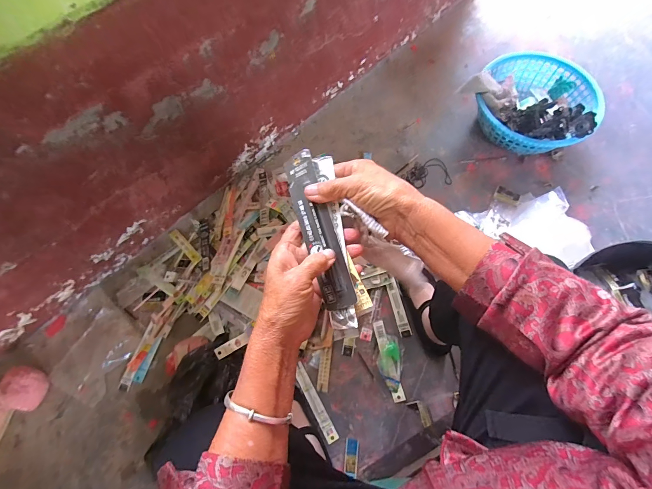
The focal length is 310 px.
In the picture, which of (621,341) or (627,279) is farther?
(627,279)

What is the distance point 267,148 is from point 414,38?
659 mm

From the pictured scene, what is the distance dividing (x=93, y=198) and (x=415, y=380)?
31.55 inches

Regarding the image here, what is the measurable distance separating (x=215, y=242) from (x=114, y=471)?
0.53 metres

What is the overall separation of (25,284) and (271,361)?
0.73m

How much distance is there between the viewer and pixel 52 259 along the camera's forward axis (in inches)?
26.72

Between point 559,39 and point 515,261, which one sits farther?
point 559,39

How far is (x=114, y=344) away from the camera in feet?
2.45

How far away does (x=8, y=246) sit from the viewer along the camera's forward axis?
59.8 cm

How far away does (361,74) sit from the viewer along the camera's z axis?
1.02 meters

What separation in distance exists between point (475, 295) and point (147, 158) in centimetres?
69.5

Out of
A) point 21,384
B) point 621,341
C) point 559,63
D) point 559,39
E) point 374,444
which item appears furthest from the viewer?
point 559,39

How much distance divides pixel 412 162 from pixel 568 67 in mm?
510

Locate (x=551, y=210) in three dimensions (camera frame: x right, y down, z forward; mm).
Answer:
(550, -83, 761)

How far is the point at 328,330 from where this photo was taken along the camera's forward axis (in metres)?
0.73

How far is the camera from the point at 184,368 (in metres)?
0.66

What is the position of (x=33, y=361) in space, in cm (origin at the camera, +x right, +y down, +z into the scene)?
(-74.8, 30.0, 79.5)

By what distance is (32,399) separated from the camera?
0.80 metres

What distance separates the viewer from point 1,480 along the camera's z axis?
0.65m

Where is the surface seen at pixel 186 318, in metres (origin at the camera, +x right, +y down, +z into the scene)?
(-0.350, 0.187, 0.779)

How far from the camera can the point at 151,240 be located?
851 mm

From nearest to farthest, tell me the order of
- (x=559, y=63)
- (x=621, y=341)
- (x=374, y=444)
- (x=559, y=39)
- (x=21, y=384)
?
(x=621, y=341) < (x=374, y=444) < (x=21, y=384) < (x=559, y=63) < (x=559, y=39)
